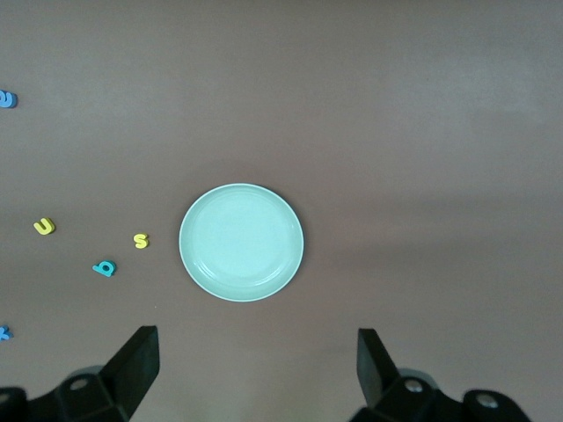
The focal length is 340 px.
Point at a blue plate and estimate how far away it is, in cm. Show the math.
Location: (241, 233)
Edge pixels: (179, 242), (303, 242)
Size in the image = 303 - 179 = 124 px
Physical size ~ 19.6 cm
Distance = focal length * physical size / size in the image = 340 * 19.6 / 124 = 53.7 cm
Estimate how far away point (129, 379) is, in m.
0.121
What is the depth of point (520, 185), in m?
0.555
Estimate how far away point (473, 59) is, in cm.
51.1
